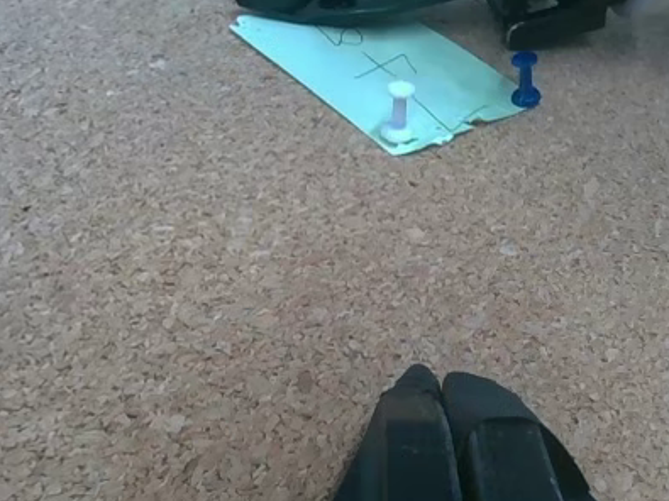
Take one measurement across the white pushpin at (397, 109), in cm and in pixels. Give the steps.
Real span ≈ 1.4 cm
Opposite edges: (397, 82), (397, 143)
Span in the image = 143 - 82 = 61 px
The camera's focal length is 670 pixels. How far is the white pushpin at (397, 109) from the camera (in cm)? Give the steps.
Depth = focal length * real span / span in the image = 670 * 1.4 / 61 = 15.4 cm
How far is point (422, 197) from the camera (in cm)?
14.4
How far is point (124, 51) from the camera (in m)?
0.169
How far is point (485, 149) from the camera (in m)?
0.158
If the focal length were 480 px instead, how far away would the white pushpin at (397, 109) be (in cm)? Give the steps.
Depth = focal length * real span / span in the image = 480 * 1.4 / 61 = 11.0 cm
